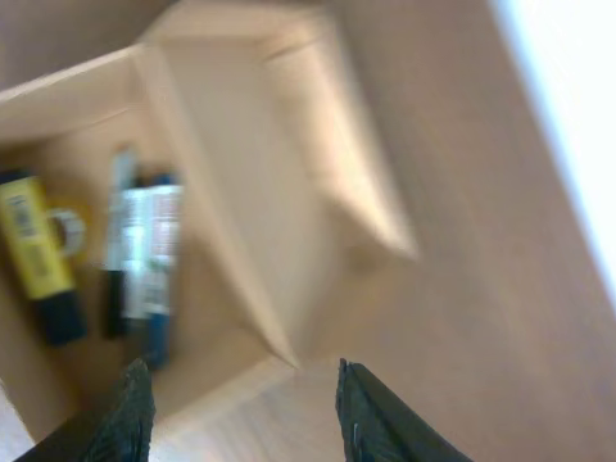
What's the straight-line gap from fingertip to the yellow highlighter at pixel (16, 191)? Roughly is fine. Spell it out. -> Twenty-three centimetres.
